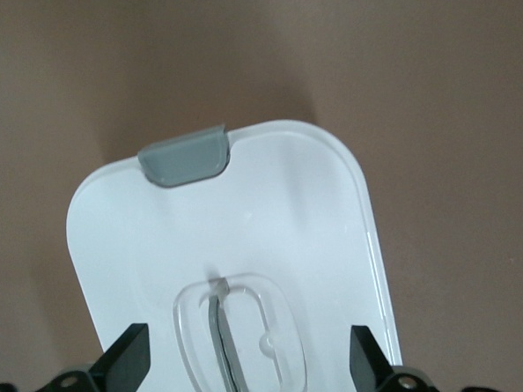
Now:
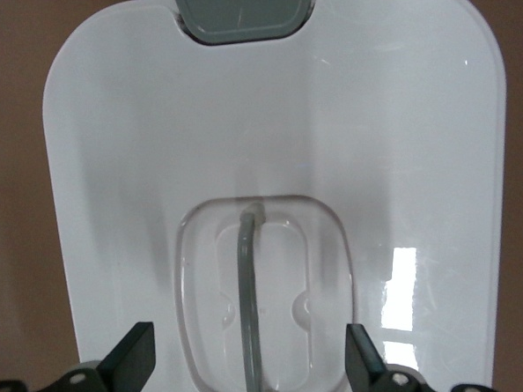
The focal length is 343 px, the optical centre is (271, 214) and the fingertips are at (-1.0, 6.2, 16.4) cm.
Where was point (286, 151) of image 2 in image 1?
[233, 246]
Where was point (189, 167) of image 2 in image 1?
[172, 266]
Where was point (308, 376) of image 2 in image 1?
[280, 389]
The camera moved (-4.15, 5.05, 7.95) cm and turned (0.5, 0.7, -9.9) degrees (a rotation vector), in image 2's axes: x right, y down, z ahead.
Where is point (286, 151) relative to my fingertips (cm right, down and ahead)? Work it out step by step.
Match in image 1: (233, 246)
Lens distortion: small
Without the rotation = (233, 246) rotated by (-0.5, -0.7, 9.9) degrees = (224, 242)
Shift in y = 242 − 151 = 91 px
Pixels from centre = 242 − 214 = 28 px
Depth = (focal length × move down − pixels from centre × move ahead) ÷ shift = (343 × 5.05 − 28 × 7.95) ÷ 91 = (1732.15 − 222.6) ÷ 91 = 1509.55 ÷ 91 = 16.6 cm
Right of the camera = (x − centre x) × depth ÷ focal length = (286 − 271) × 16.6 ÷ 343 = 0.7 cm
Down from the camera = (y − centre y) × depth ÷ focal length = (151 − 214) × 16.6 ÷ 343 = -3.0 cm
From the fingertips = (right, down, depth) − fingertips = (0.7, -3.0, 16.6) − (-1.0, 6.2, 16.4) = (1.7, -9.2, 0.2) cm
Between the fingers? no
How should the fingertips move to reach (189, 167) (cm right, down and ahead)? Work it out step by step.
Match in image 1: (172, 266)
Lens distortion: small
Without the rotation = (172, 266) rotated by (-0.5, -0.7, 9.9) degrees = (160, 251)
Shift in y = 251 − 167 = 84 px
Pixels from centre = 251 − 214 = 37 px
Depth = (focal length × move down − pixels from centre × move ahead) ÷ shift = (343 × 5.05 − 37 × 7.95) ÷ 84 = (1732.15 − 294.15) ÷ 84 = 1438 ÷ 84 = 17.1 cm
Right of the camera = (x − centre x) × depth ÷ focal length = (189 − 271) × 17.1 ÷ 343 = -4.1 cm
Down from the camera = (y − centre y) × depth ÷ focal length = (167 − 214) × 17.1 ÷ 343 = -2.3 cm
From the fingertips = (right, down, depth) − fingertips = (-4.1, -2.3, 17.1) − (-1.0, 6.2, 16.4) = (-3.1, -8.5, 0.7) cm
Between the fingers? no
